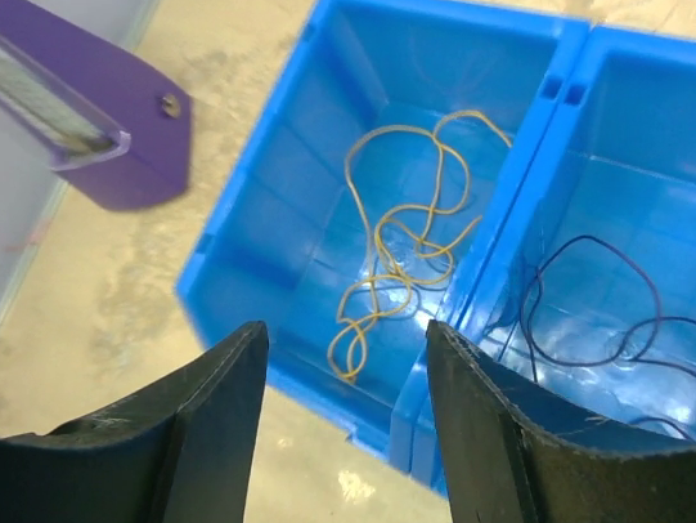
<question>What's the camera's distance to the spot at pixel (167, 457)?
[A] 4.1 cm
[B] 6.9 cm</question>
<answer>[B]</answer>
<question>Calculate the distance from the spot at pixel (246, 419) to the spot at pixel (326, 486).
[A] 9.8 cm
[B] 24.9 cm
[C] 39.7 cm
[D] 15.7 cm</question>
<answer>[B]</answer>
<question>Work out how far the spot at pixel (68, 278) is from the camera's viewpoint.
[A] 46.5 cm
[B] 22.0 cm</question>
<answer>[A]</answer>
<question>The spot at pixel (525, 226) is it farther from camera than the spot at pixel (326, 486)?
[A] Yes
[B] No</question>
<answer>[B]</answer>
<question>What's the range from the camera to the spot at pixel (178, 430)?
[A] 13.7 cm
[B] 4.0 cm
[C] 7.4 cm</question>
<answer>[C]</answer>
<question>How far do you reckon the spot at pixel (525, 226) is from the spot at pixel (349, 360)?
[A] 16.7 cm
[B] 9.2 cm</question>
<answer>[A]</answer>
